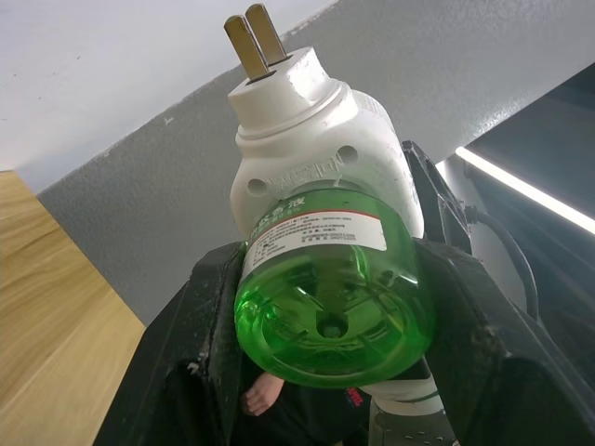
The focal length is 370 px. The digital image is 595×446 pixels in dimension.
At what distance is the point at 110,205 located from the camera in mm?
689

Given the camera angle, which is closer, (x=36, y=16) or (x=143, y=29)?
(x=36, y=16)

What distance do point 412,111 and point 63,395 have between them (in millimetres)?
685

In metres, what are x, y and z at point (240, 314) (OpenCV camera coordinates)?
(-0.012, 0.018, 0.074)

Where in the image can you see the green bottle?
(330,308)

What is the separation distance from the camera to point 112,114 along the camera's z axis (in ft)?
1.75

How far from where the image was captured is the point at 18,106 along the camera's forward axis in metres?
0.36

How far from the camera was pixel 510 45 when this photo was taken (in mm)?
689

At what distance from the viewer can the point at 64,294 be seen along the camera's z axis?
0.40m

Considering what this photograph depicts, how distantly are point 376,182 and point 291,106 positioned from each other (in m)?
0.03

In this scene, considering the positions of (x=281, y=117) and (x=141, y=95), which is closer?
(x=281, y=117)

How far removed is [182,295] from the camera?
7.2 centimetres

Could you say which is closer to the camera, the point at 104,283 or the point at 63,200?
the point at 104,283

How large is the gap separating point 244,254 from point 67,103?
43.1 cm

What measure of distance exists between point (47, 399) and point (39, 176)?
0.40 metres

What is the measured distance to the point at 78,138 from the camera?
20.98 inches

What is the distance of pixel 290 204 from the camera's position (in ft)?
0.27

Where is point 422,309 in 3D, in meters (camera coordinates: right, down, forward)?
(0.024, 0.017, 0.072)
